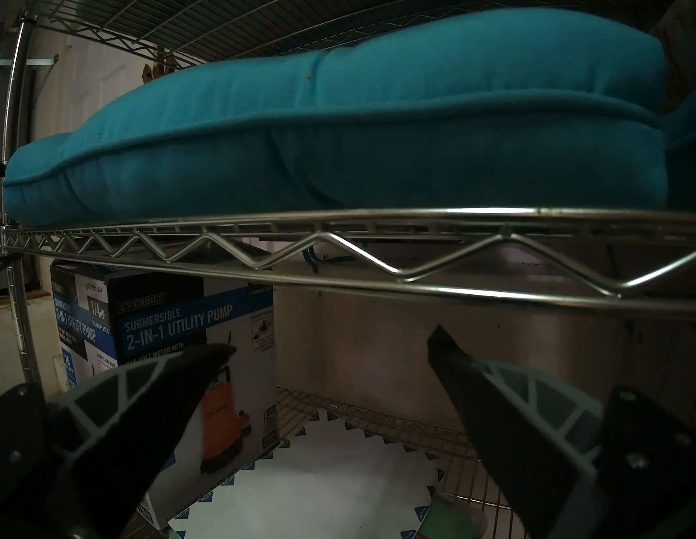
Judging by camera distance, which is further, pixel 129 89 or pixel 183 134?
pixel 129 89

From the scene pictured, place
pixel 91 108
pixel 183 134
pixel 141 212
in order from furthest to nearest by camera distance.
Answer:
1. pixel 91 108
2. pixel 141 212
3. pixel 183 134

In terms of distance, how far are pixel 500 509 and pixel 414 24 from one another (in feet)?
2.629

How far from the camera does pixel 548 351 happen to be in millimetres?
527

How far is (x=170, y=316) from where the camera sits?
32.8 centimetres

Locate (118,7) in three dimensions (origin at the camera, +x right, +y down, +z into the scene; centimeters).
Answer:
(-35.9, -41.9, 37.8)

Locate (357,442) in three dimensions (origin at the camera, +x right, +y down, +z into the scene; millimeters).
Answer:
(16, 259, 459)

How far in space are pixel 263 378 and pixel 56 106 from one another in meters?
1.890

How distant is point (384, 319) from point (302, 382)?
0.904ft

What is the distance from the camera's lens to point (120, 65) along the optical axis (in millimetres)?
1020

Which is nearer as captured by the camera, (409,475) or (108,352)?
(108,352)

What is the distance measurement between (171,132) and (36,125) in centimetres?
228.0

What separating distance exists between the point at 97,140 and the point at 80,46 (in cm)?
185.6

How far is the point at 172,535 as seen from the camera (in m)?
0.286

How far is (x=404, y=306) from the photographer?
62.6 cm

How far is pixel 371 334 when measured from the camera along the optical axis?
662mm

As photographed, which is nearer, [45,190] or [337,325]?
[45,190]

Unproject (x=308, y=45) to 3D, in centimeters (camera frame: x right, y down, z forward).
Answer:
(-7.4, -44.5, 57.9)

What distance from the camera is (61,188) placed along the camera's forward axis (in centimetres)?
18.0

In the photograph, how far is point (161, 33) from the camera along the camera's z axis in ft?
1.567

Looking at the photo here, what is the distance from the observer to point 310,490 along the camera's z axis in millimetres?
372

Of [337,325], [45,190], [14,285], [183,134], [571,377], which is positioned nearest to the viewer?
[183,134]

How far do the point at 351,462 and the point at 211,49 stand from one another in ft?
2.559
